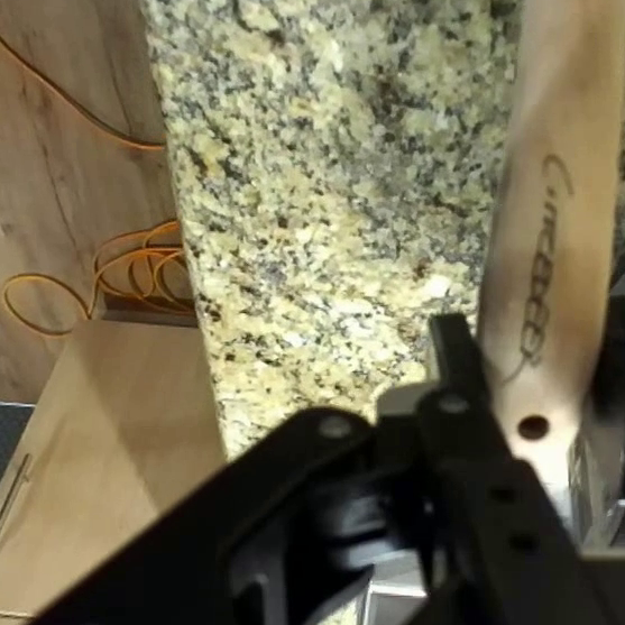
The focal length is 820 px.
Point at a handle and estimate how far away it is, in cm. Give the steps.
Position in the image: (553, 223)
Edge pixels: (502, 177), (617, 193)
Size in pixels = sqrt((617 - 502)^2 + (193 - 177)^2) = 116 px
Actual size ≈ 2.1 cm
Distance from the camera = focal length * actual size / size in pixels = 820 * 2.1 / 116 = 14.8 cm
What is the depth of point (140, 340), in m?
1.689
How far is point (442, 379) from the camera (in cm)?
14.3
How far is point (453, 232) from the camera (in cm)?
40.5
